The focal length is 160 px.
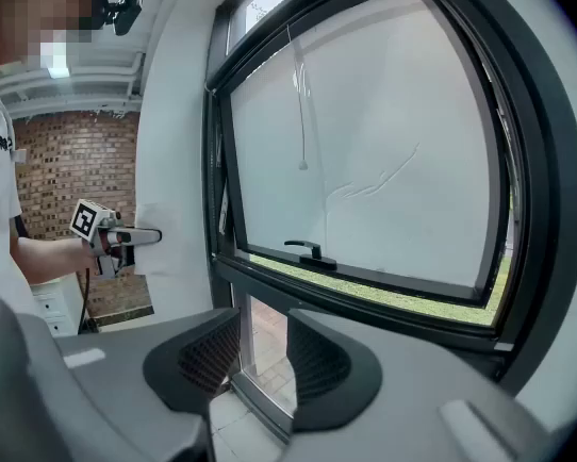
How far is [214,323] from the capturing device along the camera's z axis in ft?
0.256

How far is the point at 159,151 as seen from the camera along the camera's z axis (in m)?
0.443

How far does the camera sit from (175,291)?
1.721 ft

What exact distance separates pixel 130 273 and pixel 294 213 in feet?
5.803

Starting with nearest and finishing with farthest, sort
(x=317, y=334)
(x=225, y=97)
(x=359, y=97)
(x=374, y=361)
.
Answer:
(x=374, y=361) < (x=317, y=334) < (x=359, y=97) < (x=225, y=97)

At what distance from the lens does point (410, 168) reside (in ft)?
0.875

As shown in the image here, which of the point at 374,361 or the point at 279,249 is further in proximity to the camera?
the point at 279,249

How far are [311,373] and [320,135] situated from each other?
437 millimetres

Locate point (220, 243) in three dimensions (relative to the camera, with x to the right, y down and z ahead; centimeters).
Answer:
(-26.5, 4.9, 59.3)

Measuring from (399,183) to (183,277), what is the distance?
0.748 m

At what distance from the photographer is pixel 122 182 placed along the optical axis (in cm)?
101.7

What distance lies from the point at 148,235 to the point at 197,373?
308mm

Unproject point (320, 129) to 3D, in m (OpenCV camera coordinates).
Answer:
(0.086, -0.252, 0.363)

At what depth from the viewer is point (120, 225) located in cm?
21.7

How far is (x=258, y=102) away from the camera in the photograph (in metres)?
0.464

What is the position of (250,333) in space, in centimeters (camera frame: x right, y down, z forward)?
(-20.0, 58.4, 79.7)

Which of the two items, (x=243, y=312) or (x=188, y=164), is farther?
(x=243, y=312)

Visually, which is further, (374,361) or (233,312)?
(233,312)

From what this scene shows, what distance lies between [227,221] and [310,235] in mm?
353

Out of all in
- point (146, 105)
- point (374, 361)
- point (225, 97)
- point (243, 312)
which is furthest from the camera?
point (243, 312)

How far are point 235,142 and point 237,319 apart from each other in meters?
0.670

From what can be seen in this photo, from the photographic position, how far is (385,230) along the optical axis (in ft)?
1.053

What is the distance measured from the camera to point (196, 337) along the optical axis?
6.0cm
